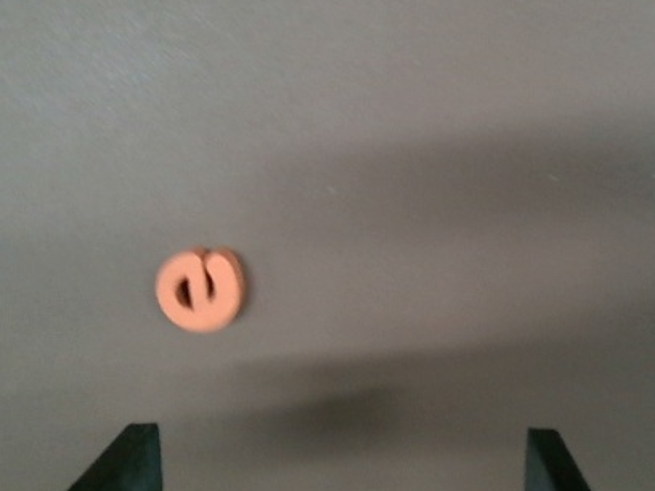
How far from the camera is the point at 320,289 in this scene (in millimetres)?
202

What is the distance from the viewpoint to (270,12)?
0.185 meters

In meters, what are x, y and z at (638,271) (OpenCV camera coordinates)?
(0.099, 0.009, 0.190)

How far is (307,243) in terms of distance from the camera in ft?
0.654

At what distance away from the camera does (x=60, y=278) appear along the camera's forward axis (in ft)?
0.689

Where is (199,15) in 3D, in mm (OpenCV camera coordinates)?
(-38, -69, 187)

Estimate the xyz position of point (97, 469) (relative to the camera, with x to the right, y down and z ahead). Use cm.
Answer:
(-4.6, 4.5, 13.3)

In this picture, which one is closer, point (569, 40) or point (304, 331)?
point (569, 40)

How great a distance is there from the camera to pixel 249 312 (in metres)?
0.206

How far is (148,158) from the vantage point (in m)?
0.198

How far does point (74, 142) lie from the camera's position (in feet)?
0.655

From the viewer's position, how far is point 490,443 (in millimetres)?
208

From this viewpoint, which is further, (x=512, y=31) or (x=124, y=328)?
(x=124, y=328)

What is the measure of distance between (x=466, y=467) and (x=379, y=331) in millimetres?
57

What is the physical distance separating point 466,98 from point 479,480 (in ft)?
0.421

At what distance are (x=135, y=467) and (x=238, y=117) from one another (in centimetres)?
10.3

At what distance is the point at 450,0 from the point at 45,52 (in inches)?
4.87

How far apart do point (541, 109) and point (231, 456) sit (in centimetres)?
15.3

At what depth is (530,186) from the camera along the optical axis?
0.617 ft

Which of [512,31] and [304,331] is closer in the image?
[512,31]
